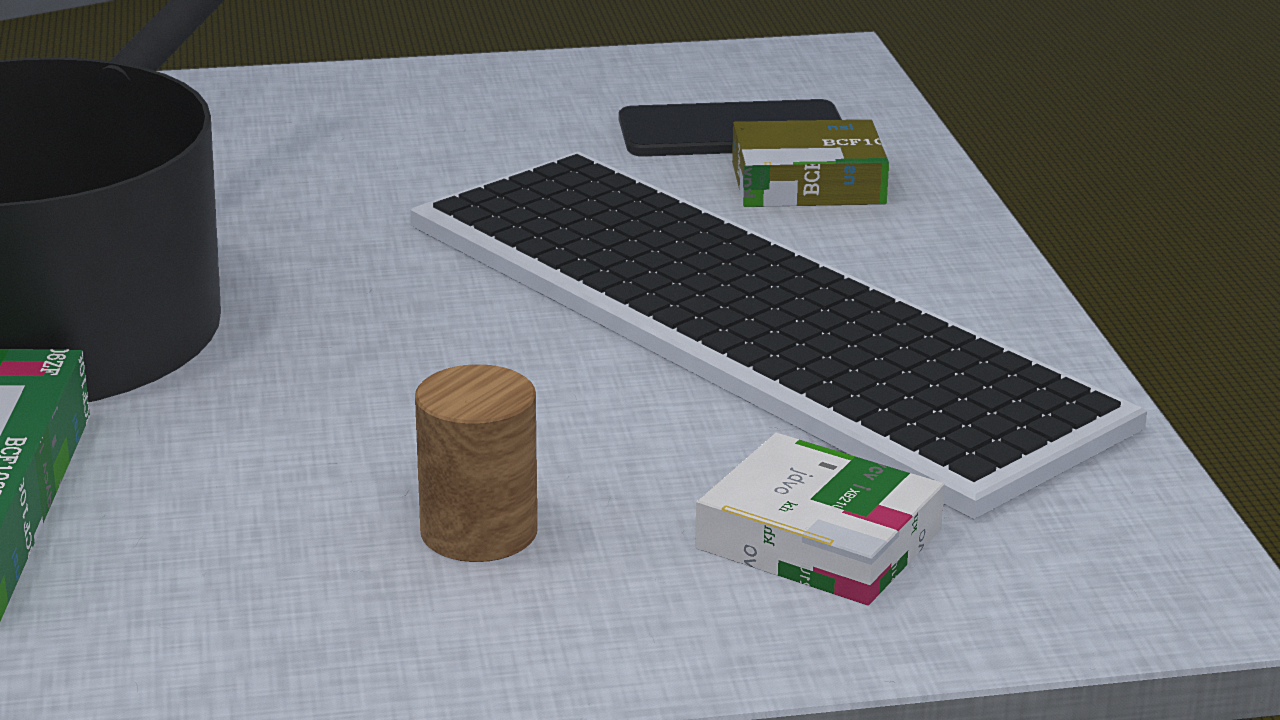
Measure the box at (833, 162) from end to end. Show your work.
Real size ≈ 9.3 cm
Edge pixels: (733, 164), (888, 161)
Size in the image = √((888 − 733)² + (164 − 161)²) = 155 px
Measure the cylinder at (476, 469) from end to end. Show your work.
Real size ≈ 9.0 cm
Edge pixels: (474, 364), (478, 561)
Size in the image = √((478 − 474)² + (561 − 364)²) = 197 px
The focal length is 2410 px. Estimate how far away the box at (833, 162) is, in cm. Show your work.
Distance from the camera = focal length × real size ÷ size in the image = 2410 × 9.3 ÷ 155 = 144.6 cm
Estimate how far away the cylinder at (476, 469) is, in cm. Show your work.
Distance from the camera = focal length × real size ÷ size in the image = 2410 × 9.0 ÷ 197 = 110.1 cm
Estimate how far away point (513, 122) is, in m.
1.561
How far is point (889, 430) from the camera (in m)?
1.176
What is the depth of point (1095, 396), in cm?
120.8
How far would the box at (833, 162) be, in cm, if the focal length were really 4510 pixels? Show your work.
Distance from the camera = focal length × real size ÷ size in the image = 4510 × 9.3 ÷ 155 = 270.6 cm
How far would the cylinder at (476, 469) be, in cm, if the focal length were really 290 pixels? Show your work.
Distance from the camera = focal length × real size ÷ size in the image = 290 × 9.0 ÷ 197 = 13.2 cm
